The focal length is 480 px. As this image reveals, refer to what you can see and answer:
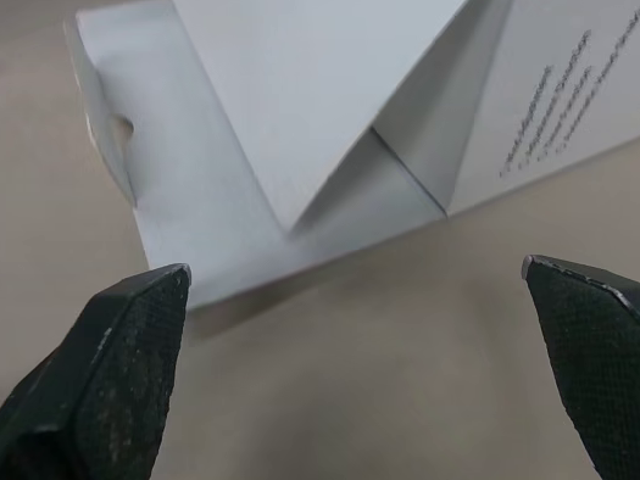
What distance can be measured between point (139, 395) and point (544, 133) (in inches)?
4.69

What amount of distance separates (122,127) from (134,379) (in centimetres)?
12.1

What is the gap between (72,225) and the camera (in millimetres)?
144

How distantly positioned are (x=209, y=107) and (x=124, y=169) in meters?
0.04

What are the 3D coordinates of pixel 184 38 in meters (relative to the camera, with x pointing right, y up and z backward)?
(-0.055, 0.082, -0.191)

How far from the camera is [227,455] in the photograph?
10.1 centimetres

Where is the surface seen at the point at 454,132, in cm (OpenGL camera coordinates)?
(3.4, 2.7, -12.0)

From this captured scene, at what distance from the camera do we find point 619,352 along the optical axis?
7.0cm

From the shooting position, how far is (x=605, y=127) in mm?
143

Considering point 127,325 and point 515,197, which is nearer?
point 127,325

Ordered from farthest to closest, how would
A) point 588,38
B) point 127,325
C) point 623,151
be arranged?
point 623,151 → point 588,38 → point 127,325

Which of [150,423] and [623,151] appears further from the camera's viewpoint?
[623,151]

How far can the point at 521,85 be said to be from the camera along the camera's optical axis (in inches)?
4.22

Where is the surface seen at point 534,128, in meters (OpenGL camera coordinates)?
(0.057, 0.030, -0.125)

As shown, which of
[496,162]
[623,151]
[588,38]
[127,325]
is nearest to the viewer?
[127,325]

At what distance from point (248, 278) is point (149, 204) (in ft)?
0.14

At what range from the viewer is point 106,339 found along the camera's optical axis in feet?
0.21

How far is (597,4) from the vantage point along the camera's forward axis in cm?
9.5

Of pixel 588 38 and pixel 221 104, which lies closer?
pixel 588 38

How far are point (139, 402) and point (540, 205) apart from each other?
4.81 inches

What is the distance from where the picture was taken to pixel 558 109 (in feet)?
0.40

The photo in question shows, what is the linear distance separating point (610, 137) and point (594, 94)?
32 millimetres

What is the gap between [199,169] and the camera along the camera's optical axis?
0.15 meters
